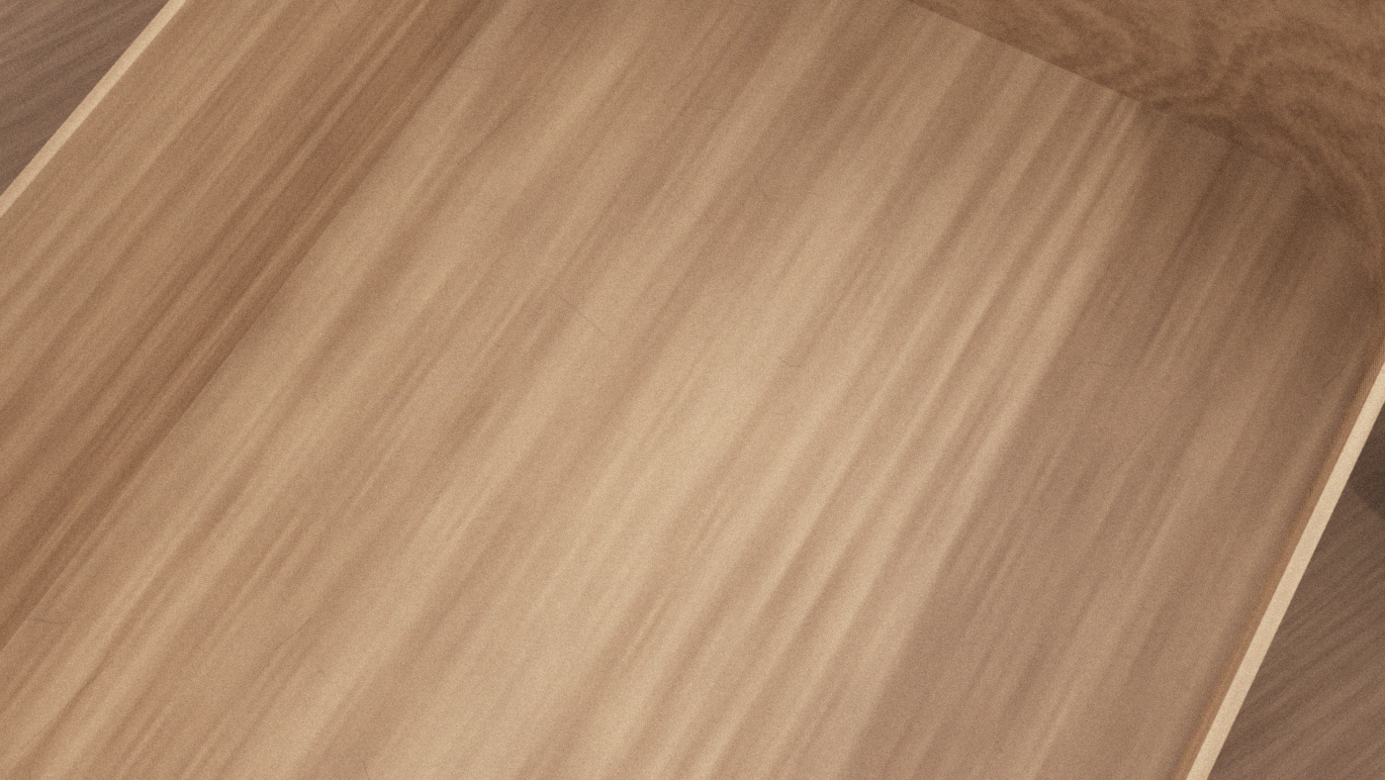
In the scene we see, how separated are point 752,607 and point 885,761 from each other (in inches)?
1.31

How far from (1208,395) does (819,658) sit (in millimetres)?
84

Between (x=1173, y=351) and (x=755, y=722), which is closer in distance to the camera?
(x=755, y=722)

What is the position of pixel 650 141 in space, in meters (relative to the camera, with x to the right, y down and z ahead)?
(-0.008, -0.045, 0.428)

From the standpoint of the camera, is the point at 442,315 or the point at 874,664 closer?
the point at 874,664

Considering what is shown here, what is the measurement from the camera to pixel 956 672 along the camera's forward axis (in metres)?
0.377

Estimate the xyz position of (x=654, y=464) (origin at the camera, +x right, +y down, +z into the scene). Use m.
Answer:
(-0.006, 0.012, 0.394)

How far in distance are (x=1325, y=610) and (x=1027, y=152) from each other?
3.89 inches

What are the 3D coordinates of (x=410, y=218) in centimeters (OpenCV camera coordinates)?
(-5.0, -3.0, 41.8)

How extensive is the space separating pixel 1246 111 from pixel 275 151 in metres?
0.171

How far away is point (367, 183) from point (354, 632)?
87 mm

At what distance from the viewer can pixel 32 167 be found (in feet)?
1.057

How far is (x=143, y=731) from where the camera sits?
369mm

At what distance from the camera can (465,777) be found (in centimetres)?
36.6

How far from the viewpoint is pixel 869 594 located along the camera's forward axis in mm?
383

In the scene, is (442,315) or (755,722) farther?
(442,315)

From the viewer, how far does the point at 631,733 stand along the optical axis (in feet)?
1.215

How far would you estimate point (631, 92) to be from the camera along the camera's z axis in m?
0.433

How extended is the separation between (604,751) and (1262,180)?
0.160 m

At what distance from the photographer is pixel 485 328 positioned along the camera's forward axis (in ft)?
1.336

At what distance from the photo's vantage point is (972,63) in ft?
1.437
